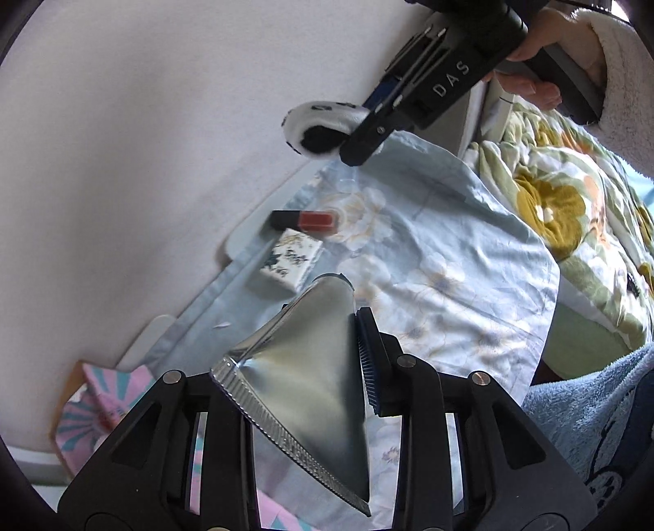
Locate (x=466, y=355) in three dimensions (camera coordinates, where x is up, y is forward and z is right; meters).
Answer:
(-0.098, 0.232, 0.155)

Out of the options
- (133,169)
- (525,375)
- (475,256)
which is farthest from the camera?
(475,256)

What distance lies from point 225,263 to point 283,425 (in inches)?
11.08

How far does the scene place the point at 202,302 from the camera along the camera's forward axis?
27.3cm

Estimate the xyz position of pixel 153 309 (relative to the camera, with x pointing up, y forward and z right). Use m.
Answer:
(-0.052, 0.252, -0.210)

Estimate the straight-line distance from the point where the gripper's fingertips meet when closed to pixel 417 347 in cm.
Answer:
15.6

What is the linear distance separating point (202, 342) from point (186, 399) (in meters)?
0.210

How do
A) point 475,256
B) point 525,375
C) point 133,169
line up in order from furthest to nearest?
point 475,256 > point 525,375 > point 133,169

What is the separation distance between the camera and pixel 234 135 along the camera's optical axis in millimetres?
204

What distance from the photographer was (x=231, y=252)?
0.304 metres

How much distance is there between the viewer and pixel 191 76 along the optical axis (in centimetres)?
13.0

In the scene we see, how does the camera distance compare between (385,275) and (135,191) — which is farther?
(385,275)

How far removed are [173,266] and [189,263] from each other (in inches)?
0.89

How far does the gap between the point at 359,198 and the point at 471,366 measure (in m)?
0.259

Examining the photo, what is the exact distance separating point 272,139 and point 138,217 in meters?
0.161

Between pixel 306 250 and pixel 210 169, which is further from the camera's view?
pixel 306 250

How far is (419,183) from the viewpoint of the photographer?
0.343 m

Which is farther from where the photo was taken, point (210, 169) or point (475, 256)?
point (475, 256)

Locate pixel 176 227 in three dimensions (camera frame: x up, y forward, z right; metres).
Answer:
(0.040, 0.221, -0.151)

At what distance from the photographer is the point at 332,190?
348mm

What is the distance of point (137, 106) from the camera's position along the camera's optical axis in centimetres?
11.5

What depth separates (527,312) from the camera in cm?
24.8

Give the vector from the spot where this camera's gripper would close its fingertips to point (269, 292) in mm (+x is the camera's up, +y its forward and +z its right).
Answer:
(6, 147, -63)

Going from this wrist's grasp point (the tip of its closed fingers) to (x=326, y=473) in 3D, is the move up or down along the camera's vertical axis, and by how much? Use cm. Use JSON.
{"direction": "down", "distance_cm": 2.7}

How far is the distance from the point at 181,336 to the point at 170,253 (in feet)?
0.321

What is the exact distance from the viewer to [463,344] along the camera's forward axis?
239 mm

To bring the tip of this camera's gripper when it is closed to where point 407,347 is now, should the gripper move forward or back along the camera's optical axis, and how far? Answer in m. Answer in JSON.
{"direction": "forward", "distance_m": 0.113}
